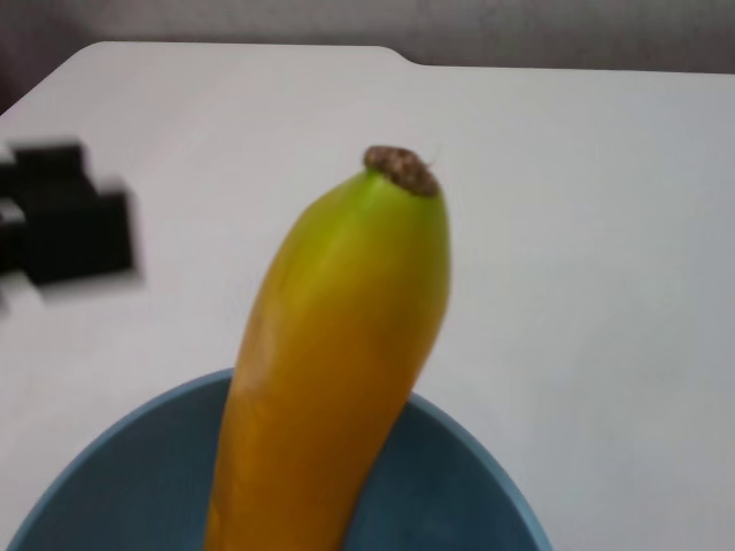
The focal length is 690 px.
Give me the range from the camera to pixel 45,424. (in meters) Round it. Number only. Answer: 0.37
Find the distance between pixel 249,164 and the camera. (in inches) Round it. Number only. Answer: 20
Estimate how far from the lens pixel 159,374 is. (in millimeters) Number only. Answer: 372
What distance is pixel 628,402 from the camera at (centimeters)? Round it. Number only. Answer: 30
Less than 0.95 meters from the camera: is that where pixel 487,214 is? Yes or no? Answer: Yes
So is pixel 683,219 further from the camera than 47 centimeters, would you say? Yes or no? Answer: No
